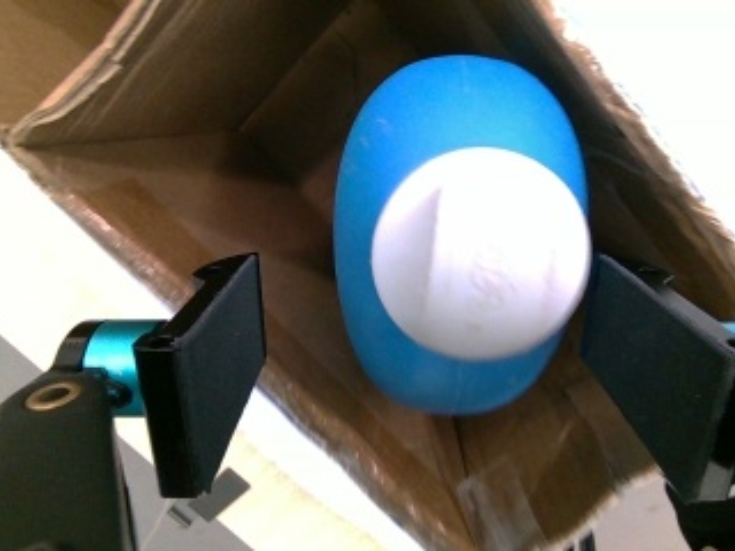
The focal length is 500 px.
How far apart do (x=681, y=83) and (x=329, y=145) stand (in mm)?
177

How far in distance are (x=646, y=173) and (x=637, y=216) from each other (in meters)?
0.016

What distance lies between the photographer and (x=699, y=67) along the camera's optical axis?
23.7 cm

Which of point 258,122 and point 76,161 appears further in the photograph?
point 258,122

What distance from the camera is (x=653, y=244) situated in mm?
110

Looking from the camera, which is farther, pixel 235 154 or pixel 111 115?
pixel 235 154

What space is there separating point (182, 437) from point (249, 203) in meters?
0.137

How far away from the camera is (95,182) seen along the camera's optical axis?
4.85 inches

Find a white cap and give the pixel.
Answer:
[481,269]

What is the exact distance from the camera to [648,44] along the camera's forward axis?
23.6cm

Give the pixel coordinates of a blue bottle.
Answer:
(435,345)

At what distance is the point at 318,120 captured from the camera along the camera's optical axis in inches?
10.04

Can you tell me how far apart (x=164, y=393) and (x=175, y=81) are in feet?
0.359

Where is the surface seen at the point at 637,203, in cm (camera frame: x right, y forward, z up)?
(6.6, 11.9, 1.8)

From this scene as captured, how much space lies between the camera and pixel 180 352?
0.220ft

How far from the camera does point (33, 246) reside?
30.4 centimetres

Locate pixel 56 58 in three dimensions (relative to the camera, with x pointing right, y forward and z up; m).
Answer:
(-0.099, 0.160, 0.069)

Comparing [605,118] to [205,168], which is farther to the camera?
[205,168]

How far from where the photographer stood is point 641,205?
4.60 inches
